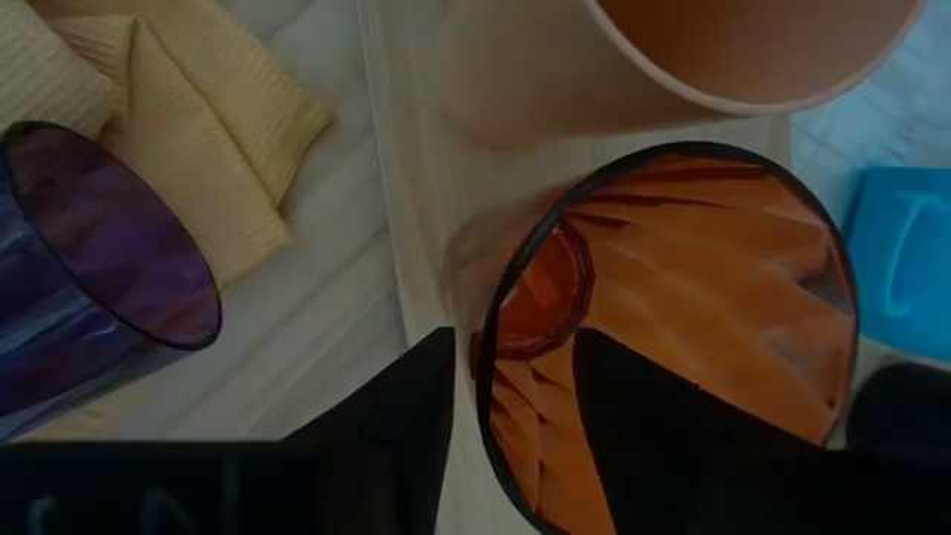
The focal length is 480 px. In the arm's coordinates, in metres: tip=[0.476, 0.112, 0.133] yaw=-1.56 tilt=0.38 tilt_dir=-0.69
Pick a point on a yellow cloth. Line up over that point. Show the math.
Yellow cloth: at (195, 103)
Going straight down, the gripper lands at: (445, 304)
Error right in the image ≈ -0.101 m
Error up in the image ≈ 0.084 m
Image right, in the arm's axes = (cos(yaw), sin(yaw)) = (cos(-1.56), sin(-1.56)) = (0.011, -1.000)
Image up, in the arm's axes = (-sin(yaw), cos(yaw)) = (1.000, 0.011)
Move = error right × image right + error up × image up = -0.101 × (0.011, -1.000) + 0.084 × (1.000, 0.011) = (0.083, 0.102) m
Goal = tip + move = (0.476, 0.112) + (0.083, 0.102) = (0.559, 0.214) m
Distance to move = √(0.083² + 0.102²) = 0.132 m
Lined up already (within 0.02 m)? 0.132 ≥ 0.02, so no
